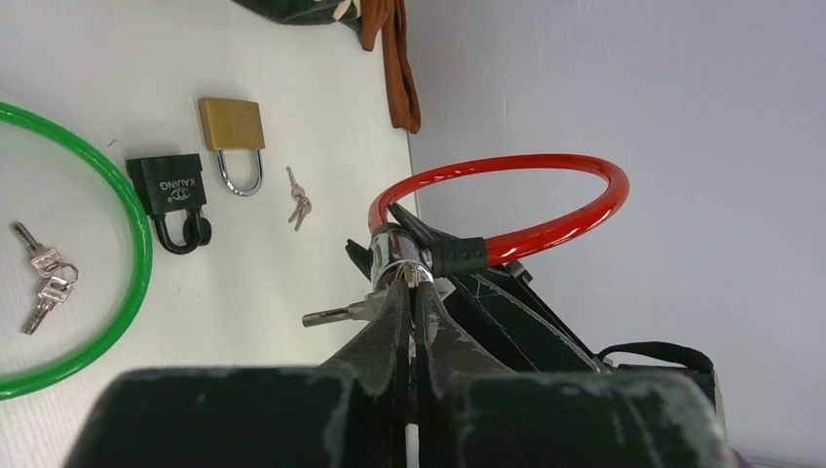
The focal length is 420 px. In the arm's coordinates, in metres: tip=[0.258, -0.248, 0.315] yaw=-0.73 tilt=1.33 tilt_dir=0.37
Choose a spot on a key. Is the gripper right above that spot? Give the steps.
Key: pixel (56, 292)
Spot straight below the gripper: (34, 297)
Gap right in the image ≈ 0.012 m
Gap up in the image ≈ 0.004 m
Image right, in the arm's axes = (cos(yaw), sin(yaw)) = (cos(-0.73), sin(-0.73)) = (0.745, -0.667)
Image up, in the arm's axes = (-sin(yaw), cos(yaw)) = (0.667, 0.745)
Move = gap right × image right + gap up × image up = 0.012 × (0.745, -0.667) + 0.004 × (0.667, 0.745) = (0.012, -0.005) m
New position = tip + move = (0.258, -0.248) + (0.012, -0.005) = (0.270, -0.253) m
Length of the move = √(0.012² + (-0.005)²) = 0.013 m
Lined up (within 0.02 m)? 0.013 < 0.02, so yes
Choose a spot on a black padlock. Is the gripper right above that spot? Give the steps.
Black padlock: pixel (165, 175)
Spot straight below the gripper: (34, 297)
Gap right in the image ≈ 0.067 m
Gap up in the image ≈ 0.101 m
Image right, in the arm's axes = (cos(yaw), sin(yaw)) = (cos(-0.73), sin(-0.73)) = (0.745, -0.667)
Image up, in the arm's axes = (-sin(yaw), cos(yaw)) = (0.667, 0.745)
Move = gap right × image right + gap up × image up = 0.067 × (0.745, -0.667) + 0.101 × (0.667, 0.745) = (0.117, 0.031) m
New position = tip + move = (0.258, -0.248) + (0.117, 0.031) = (0.375, -0.217) m
Length of the move = √(0.117² + 0.031²) = 0.121 m
Lined up (within 0.02 m)? 0.121 ≥ 0.02, so no
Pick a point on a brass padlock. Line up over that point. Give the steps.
Brass padlock: pixel (231, 116)
Spot straight below the gripper: (34, 297)
Gap right in the image ≈ 0.131 m
Gap up in the image ≈ 0.183 m
Image right, in the arm's axes = (cos(yaw), sin(yaw)) = (cos(-0.73), sin(-0.73)) = (0.745, -0.667)
Image up, in the arm's axes = (-sin(yaw), cos(yaw)) = (0.667, 0.745)
Move = gap right × image right + gap up × image up = 0.131 × (0.745, -0.667) + 0.183 × (0.667, 0.745) = (0.220, 0.049) m
New position = tip + move = (0.258, -0.248) + (0.220, 0.049) = (0.478, -0.199) m
Length of the move = √(0.220² + 0.049²) = 0.225 m
Already lined up (within 0.02 m)? 0.225 ≥ 0.02, so no
